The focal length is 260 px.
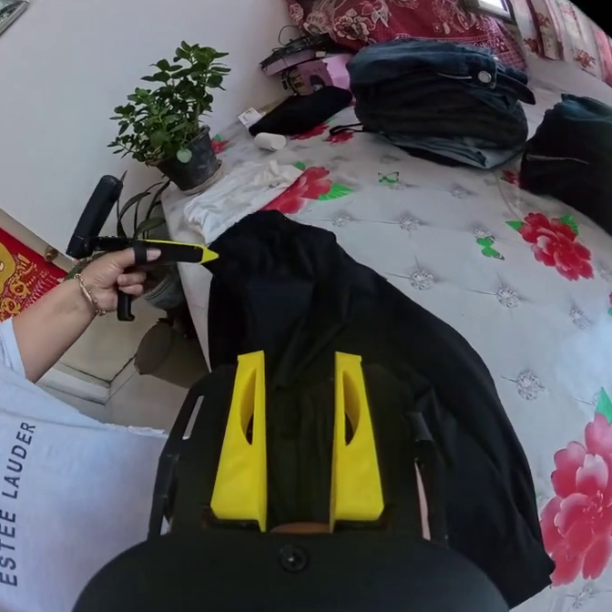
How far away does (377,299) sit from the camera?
345 millimetres

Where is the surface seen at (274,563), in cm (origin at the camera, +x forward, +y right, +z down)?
(3.4, -0.5, 5.0)

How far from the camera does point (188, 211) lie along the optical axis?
2.303 ft

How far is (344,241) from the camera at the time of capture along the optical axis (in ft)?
1.545

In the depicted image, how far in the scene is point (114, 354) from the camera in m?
1.759

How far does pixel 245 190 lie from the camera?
2.237 ft

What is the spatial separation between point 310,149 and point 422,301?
635mm

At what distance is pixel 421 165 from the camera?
0.546 m

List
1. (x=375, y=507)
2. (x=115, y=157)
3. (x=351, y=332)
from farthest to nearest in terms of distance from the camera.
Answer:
(x=115, y=157), (x=351, y=332), (x=375, y=507)

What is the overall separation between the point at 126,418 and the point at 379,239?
2154 mm

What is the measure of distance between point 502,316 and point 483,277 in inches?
2.76

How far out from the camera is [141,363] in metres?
1.178

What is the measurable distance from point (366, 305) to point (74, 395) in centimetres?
245.1

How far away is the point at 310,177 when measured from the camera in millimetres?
642

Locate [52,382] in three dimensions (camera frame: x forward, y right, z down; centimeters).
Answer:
(132.2, -199.5, 48.8)

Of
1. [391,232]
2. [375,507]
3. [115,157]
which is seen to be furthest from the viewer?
[115,157]

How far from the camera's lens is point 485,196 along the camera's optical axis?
1.441 feet

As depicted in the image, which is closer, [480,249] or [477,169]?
[480,249]

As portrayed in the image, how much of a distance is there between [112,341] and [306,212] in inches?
77.76

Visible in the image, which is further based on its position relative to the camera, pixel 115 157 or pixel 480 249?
pixel 115 157

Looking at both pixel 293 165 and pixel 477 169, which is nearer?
pixel 477 169

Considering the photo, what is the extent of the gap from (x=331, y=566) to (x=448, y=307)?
36.9 centimetres

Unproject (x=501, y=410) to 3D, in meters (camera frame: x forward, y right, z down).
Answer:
(0.222, 0.220, 0.101)
